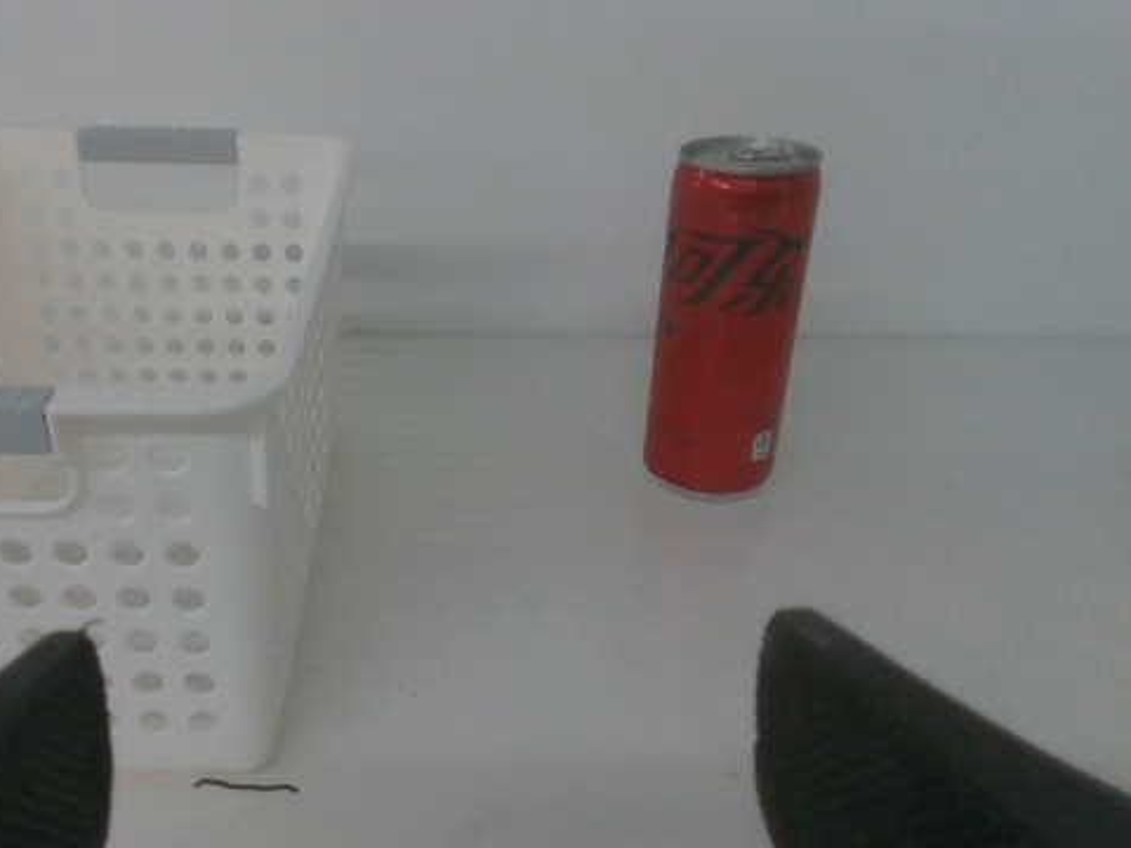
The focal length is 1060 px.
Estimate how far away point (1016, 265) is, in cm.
61.3
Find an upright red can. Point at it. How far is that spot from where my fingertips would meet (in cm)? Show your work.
Where the fingertips would meet: pixel (443, 686), depth ≈ 11.9 cm
Upright red can: pixel (729, 316), depth ≈ 41.4 cm
Ahead = object depth - fingertip depth = 41.4 - 11.9 = 29.5 cm
Right of the fingertips ≈ 12.0 cm
Down from the fingertips ≈ -7.3 cm
Straight-line distance = sqrt(ahead^2 + right^2 + down^2) = sqrt(29.5^2 + 12.0^2 + (-7.3)^2) = 32.7 cm
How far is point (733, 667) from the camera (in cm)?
37.6
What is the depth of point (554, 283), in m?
0.62
